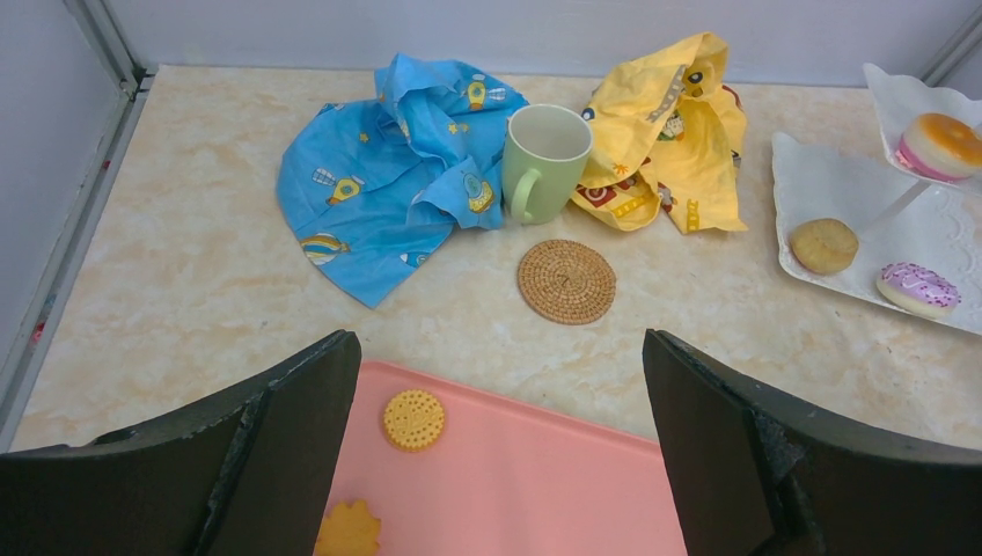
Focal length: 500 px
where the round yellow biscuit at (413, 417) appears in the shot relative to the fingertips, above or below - below
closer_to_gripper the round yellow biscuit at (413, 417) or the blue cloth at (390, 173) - the round yellow biscuit
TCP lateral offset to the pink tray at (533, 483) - right 0.026m
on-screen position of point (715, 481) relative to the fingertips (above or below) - below
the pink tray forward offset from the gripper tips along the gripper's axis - 0.045m
